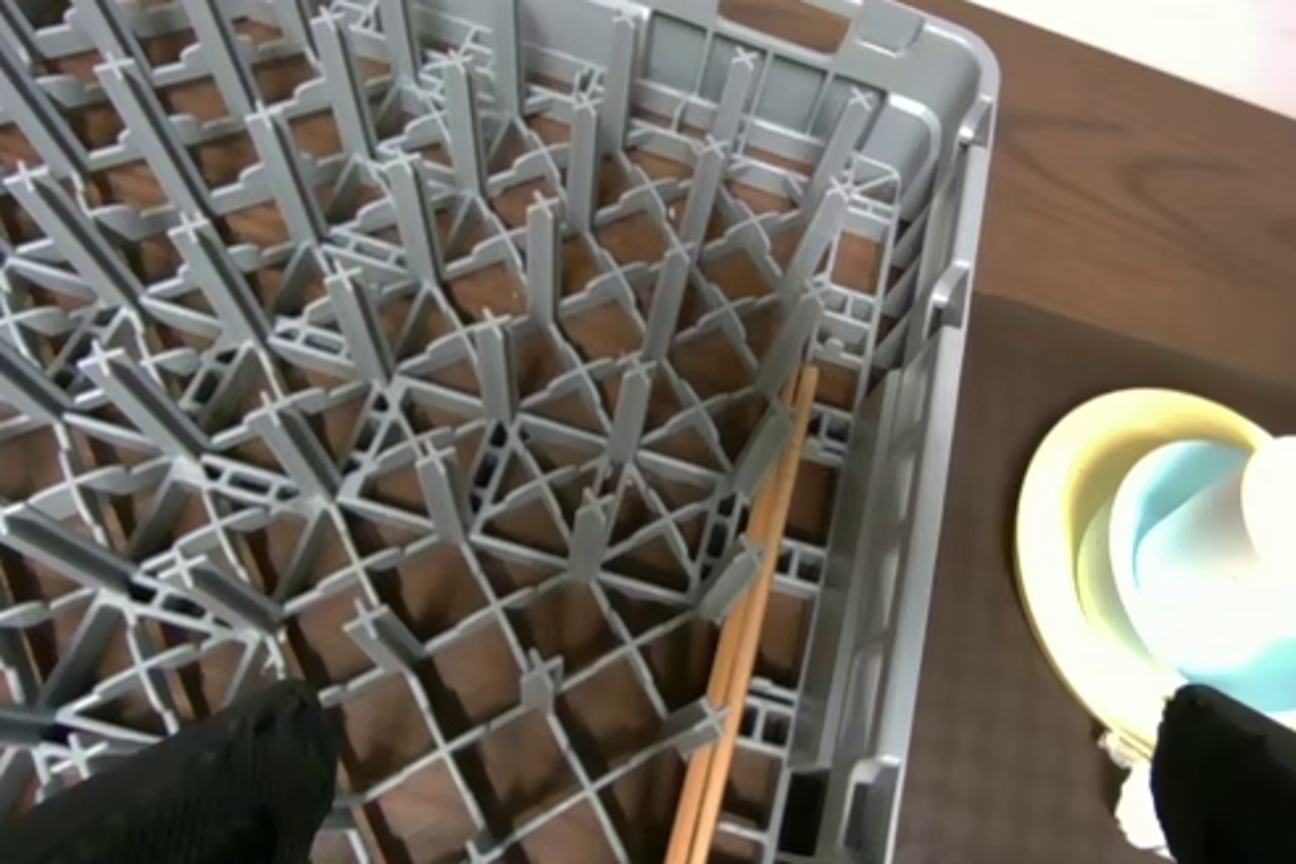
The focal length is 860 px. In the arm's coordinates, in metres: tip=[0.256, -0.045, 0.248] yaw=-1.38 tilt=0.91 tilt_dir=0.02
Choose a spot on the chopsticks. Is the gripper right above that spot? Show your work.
Chopsticks: at (741, 646)
Going straight down, the gripper lands at: (580, 799)
Error right in the image ~ 0.056 m
Error up in the image ~ 0.055 m
Image right, in the arm's axes = (cos(yaw), sin(yaw)) = (cos(-1.38), sin(-1.38)) = (0.190, -0.982)
Image up, in the arm's axes = (-sin(yaw), cos(yaw)) = (0.982, 0.190)
Move = error right * image right + error up * image up = 0.056 * (0.190, -0.982) + 0.055 * (0.982, 0.190) = (0.065, -0.045) m
Target = tip + move = (0.256, -0.045) + (0.065, -0.045) = (0.321, -0.090) m
Distance to move = sqrt(0.065**2 + (-0.045)**2) = 0.079 m
Lined up (within 0.02 m)? 0.079 >= 0.02, so no
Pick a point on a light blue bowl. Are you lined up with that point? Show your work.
Light blue bowl: at (1292, 673)
Going straight down, the gripper lands at: (580, 799)
Error right in the image ~ 0.282 m
Error up in the image ~ 0.051 m
Image right, in the arm's axes = (cos(yaw), sin(yaw)) = (cos(-1.38), sin(-1.38)) = (0.190, -0.982)
Image up, in the arm's axes = (-sin(yaw), cos(yaw)) = (0.982, 0.190)
Move = error right * image right + error up * image up = 0.282 * (0.190, -0.982) + 0.051 * (0.982, 0.190) = (0.104, -0.267) m
Target = tip + move = (0.256, -0.045) + (0.104, -0.267) = (0.360, -0.312) m
Distance to move = sqrt(0.104**2 + (-0.267)**2) = 0.287 m
Lined up (within 0.02 m)? 0.287 >= 0.02, so no
